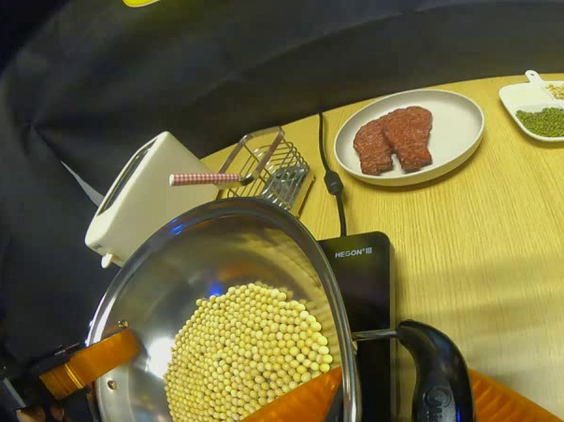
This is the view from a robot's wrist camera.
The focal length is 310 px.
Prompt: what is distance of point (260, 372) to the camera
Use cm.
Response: 18.0

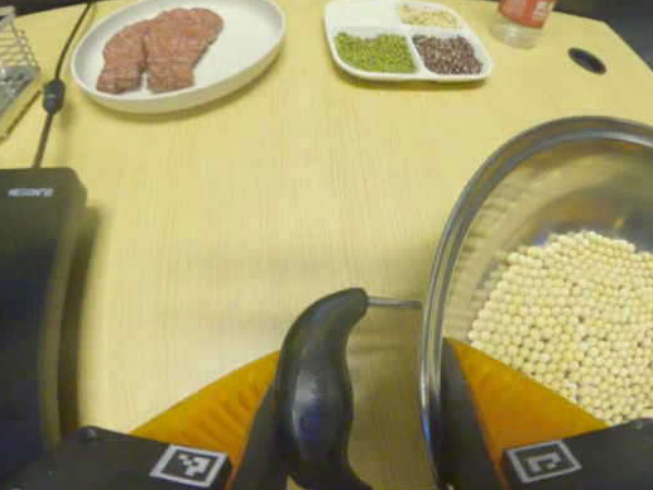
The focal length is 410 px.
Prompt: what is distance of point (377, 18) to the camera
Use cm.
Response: 33.7

